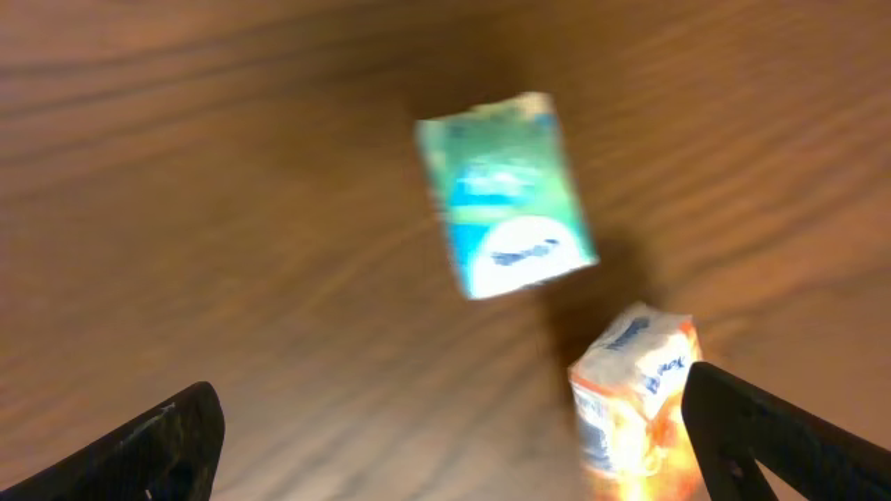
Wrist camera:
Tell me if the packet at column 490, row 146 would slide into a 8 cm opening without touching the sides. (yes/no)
yes

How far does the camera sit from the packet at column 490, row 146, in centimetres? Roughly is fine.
18

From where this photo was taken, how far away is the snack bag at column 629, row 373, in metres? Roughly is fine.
0.18

